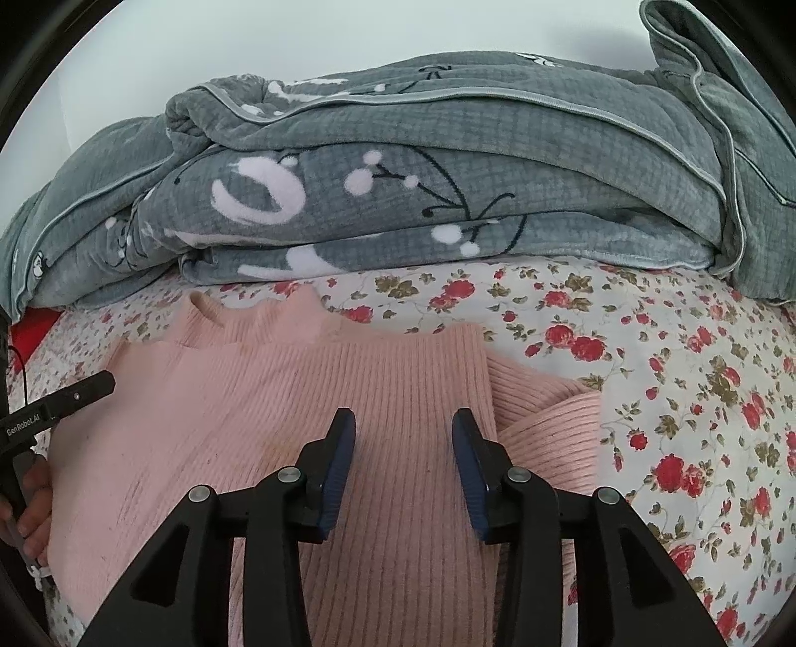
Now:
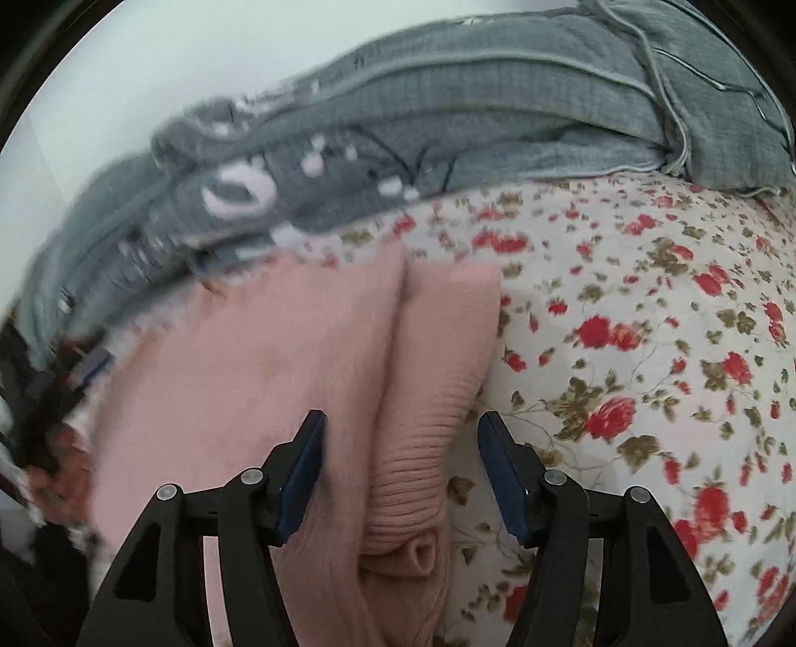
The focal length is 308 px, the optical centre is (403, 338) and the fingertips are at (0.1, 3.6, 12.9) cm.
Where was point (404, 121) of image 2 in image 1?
[483, 160]
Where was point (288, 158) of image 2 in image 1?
[328, 166]
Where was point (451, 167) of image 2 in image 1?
[522, 229]
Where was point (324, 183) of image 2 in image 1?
[367, 209]
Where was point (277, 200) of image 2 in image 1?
[303, 215]
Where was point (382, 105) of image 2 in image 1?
[464, 135]
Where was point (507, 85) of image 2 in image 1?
[608, 154]
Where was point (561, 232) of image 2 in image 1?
[635, 339]
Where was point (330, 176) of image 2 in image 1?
[376, 202]
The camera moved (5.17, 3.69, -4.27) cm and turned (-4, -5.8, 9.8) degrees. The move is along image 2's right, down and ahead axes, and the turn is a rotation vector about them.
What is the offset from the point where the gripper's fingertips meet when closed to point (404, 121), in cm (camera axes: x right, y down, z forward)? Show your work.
In image 1: (483, 160)
Lens distortion: too large to triangulate
Depth ≈ 21.7 cm
Right of the camera ≈ 0.1 cm
Down from the camera ≈ -18.7 cm
From the fingertips = (right, down, depth) - fingertips = (0.1, -18.7, 21.7) - (0.1, 3.6, 12.9) = (0.0, -22.3, 8.8) cm
Between the fingers? no
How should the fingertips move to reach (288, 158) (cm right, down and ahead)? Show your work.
In image 1: (328, 166)
Lens distortion: too large to triangulate
Depth ≈ 24.7 cm
Right of the camera ≈ -11.3 cm
Down from the camera ≈ -17.6 cm
From the fingertips = (right, down, depth) - fingertips = (-11.3, -17.6, 24.7) - (0.1, 3.6, 12.9) = (-11.4, -21.2, 11.8) cm
Between the fingers? no
